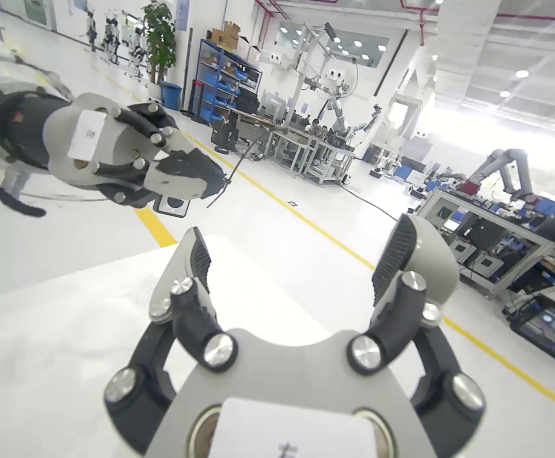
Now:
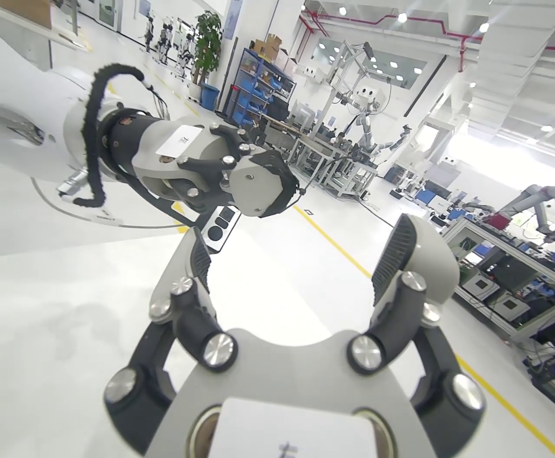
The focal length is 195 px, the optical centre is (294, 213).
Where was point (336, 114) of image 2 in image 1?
[308, 101]
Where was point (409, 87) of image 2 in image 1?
[375, 65]
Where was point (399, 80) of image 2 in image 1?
[365, 59]
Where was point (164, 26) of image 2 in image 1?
[108, 21]
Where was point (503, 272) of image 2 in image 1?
[478, 234]
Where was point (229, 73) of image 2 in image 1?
[188, 67]
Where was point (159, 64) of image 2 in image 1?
[109, 65]
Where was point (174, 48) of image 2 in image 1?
[124, 45]
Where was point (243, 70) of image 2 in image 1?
[204, 63]
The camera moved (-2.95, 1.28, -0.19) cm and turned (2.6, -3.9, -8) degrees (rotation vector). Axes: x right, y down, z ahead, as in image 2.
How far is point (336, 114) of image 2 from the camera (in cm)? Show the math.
Match in image 1: (308, 101)
Lens distortion: small
With the camera's turn undone = (308, 101) rotated by (-2.6, 3.9, 8) degrees = (336, 115)
Disparity in y = 115 - 114 = 1 px, too small to triangulate
Estimated depth ≈ 465.3 cm
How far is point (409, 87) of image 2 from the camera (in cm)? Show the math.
Match in image 1: (375, 65)
Lens distortion: small
With the camera's turn undone = (375, 65) rotated by (-2.6, 3.9, 8) degrees = (408, 87)
Disparity in x = 408 - 409 = -1 px, too small to triangulate
Estimated depth ≈ 533.9 cm
